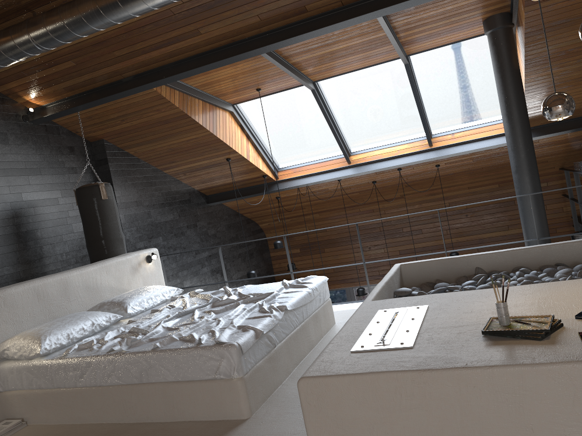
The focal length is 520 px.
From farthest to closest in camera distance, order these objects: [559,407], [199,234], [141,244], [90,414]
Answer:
1. [199,234]
2. [141,244]
3. [90,414]
4. [559,407]

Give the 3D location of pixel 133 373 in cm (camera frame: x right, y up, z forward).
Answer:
(-95, -94, 313)

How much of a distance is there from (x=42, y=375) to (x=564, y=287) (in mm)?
3265

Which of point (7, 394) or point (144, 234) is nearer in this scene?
point (7, 394)

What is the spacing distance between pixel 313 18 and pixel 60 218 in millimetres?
3884

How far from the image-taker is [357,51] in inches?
250

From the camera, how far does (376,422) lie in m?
2.19

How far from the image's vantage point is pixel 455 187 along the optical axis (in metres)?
9.63

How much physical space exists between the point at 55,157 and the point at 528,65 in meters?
5.77

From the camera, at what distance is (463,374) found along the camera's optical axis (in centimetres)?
204

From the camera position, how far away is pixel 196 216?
891 centimetres

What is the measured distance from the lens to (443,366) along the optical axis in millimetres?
2094

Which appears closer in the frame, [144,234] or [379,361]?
[379,361]

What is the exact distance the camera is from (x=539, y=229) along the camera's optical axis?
5978 millimetres

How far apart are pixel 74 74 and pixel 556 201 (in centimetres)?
819

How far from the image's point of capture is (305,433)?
8.44 feet

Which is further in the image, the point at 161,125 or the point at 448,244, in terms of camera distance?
the point at 448,244

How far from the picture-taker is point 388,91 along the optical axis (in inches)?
291

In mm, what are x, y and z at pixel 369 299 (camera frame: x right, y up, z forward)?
(532, -554, 3515)

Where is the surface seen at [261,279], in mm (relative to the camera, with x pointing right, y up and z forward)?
(-619, -1299, 10874)

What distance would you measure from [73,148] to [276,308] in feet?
14.9

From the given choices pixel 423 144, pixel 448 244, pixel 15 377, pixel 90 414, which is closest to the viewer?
pixel 90 414

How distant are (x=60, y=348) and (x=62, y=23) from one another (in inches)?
106
